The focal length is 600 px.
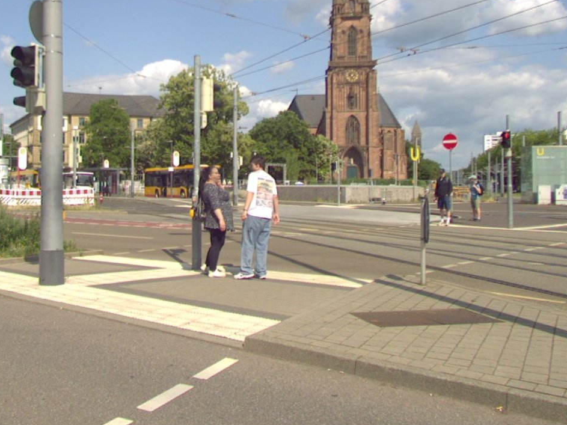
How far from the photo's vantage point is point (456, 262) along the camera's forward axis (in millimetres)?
11358

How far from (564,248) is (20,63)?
40.2 ft

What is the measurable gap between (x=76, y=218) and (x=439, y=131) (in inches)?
576

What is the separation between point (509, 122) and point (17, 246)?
16236 millimetres

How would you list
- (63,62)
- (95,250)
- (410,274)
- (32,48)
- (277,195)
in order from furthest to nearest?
(95,250) > (410,274) > (277,195) > (63,62) > (32,48)

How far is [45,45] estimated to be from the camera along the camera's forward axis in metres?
7.58

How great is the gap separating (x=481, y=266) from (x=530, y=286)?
2074mm

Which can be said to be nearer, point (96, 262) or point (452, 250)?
point (96, 262)

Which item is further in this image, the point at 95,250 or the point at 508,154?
the point at 508,154

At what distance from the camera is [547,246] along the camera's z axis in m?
15.3

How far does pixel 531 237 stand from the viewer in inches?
693

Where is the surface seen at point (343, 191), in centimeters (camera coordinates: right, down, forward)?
(453, -165, 4832)

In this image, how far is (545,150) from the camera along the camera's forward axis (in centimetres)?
4685

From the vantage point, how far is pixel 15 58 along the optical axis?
7.27 m

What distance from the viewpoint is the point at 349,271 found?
33.2 feet

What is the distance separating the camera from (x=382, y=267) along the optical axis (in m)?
10.7

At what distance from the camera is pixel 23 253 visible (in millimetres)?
10276

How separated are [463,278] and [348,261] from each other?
2450mm

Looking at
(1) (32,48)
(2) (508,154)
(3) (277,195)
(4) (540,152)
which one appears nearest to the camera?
(1) (32,48)

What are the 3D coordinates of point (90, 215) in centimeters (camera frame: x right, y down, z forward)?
(-882, 17, 2656)

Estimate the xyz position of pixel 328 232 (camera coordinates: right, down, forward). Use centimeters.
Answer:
(129, 57, 1863)

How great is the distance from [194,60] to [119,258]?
429cm

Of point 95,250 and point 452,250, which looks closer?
point 95,250
